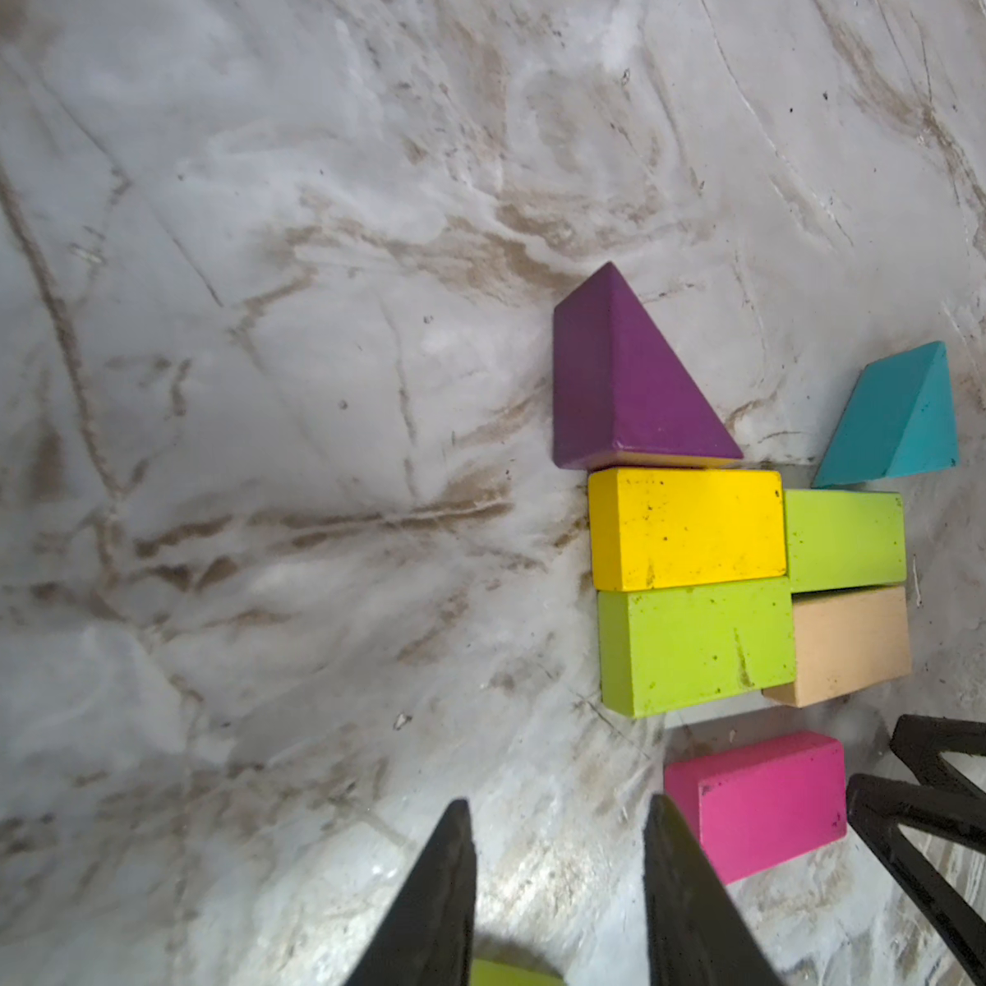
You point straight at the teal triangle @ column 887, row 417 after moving 111 mm right and 30 mm up.
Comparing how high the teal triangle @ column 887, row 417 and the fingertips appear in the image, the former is higher.
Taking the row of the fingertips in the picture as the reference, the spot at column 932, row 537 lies above it.
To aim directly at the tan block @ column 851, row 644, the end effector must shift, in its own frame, down.
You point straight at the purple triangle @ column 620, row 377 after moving 14 mm right and 57 mm up.
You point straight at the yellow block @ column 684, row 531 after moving 34 mm right and 16 mm up.
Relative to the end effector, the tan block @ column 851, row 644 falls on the right.
